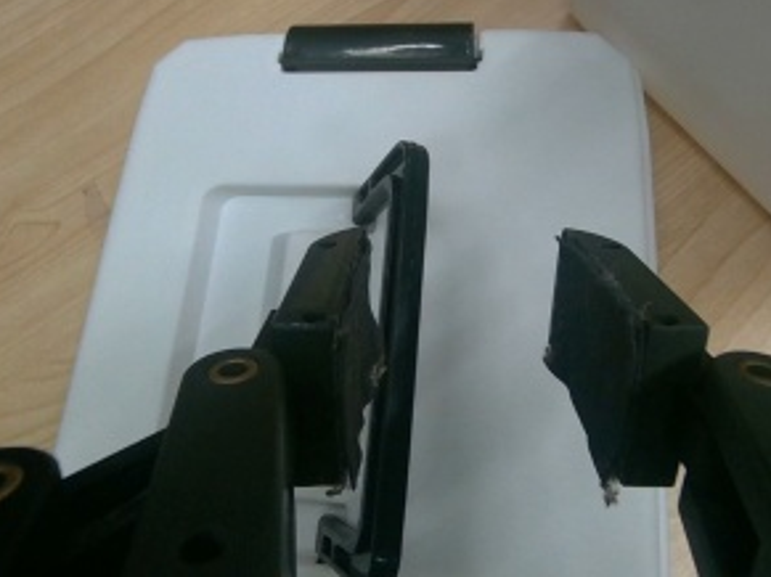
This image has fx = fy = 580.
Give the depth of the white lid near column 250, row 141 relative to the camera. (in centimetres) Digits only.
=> 19.6
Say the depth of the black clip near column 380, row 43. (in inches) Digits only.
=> 7.8
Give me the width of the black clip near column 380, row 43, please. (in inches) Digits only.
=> 0.6
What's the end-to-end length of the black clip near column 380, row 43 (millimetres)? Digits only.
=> 67
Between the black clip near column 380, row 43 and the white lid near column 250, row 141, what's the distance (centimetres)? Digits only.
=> 5.6
